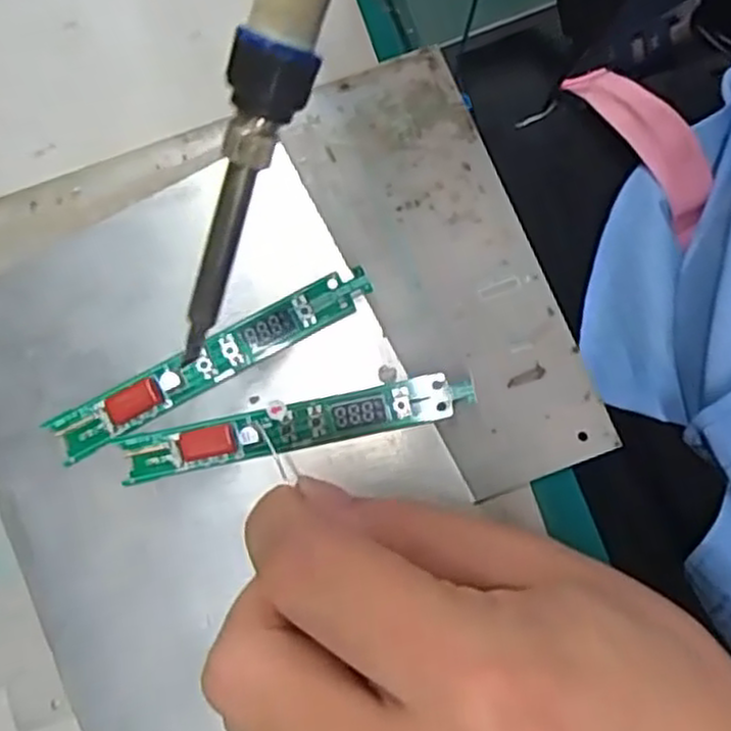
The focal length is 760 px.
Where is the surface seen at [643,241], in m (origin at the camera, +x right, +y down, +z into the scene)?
(0.150, -0.067, 0.411)

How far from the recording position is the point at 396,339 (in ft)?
0.814

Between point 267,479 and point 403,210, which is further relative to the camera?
point 403,210

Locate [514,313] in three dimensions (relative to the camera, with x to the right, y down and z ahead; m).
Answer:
(0.049, -0.017, 0.250)

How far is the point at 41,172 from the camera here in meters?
0.272

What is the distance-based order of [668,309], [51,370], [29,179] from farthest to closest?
[668,309], [29,179], [51,370]

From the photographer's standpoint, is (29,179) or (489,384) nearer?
(489,384)

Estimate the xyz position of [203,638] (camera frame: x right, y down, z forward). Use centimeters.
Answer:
(-4.8, 8.0, 22.4)

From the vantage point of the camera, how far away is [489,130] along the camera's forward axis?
502 mm

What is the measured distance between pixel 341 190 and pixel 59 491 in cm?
13.4

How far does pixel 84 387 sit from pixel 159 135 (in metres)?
0.095

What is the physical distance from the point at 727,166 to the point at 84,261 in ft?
1.078

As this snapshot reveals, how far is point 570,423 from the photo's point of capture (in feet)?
0.791

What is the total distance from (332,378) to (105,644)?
10.3 centimetres

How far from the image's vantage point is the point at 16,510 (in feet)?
0.770

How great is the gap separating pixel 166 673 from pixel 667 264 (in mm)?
317

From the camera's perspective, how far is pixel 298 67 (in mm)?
168

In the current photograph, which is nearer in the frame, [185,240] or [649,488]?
[185,240]

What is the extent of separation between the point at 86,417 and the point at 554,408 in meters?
0.147

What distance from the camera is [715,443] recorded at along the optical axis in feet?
1.118

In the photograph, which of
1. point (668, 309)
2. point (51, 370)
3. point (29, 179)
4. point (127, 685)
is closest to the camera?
point (127, 685)

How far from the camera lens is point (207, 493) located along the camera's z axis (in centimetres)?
23.3

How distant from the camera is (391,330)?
9.78 inches
